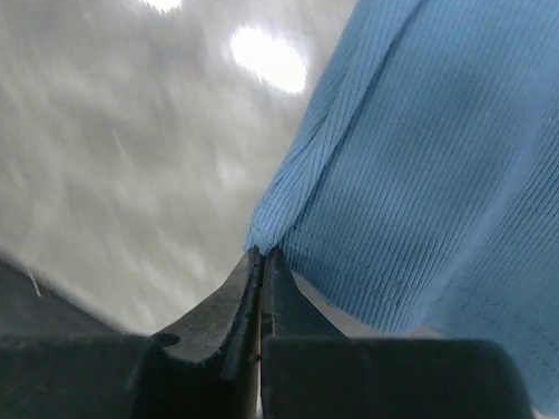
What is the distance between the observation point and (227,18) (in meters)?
0.122

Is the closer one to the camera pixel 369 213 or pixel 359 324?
pixel 369 213

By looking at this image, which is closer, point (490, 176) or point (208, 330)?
point (208, 330)

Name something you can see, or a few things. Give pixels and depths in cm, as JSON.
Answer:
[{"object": "cloth", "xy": [472, 140], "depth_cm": 11.7}]

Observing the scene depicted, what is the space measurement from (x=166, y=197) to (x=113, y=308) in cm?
6.4

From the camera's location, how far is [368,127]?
0.124 m

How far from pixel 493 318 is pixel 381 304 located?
0.119 ft

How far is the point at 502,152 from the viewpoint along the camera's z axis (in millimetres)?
117

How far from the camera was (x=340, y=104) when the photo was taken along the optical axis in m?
0.121

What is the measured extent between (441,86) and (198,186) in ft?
0.269

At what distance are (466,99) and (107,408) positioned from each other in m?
0.112

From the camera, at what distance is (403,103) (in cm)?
11.9

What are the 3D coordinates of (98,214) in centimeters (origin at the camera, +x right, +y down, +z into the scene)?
(-6.9, 0.2, 16.6)

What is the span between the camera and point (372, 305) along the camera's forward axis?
0.140 metres

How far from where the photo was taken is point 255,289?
106 millimetres

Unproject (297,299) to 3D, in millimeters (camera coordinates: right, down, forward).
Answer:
(4, 20, 99)

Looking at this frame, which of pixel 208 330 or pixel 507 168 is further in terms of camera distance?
pixel 507 168

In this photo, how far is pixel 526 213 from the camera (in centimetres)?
12.3
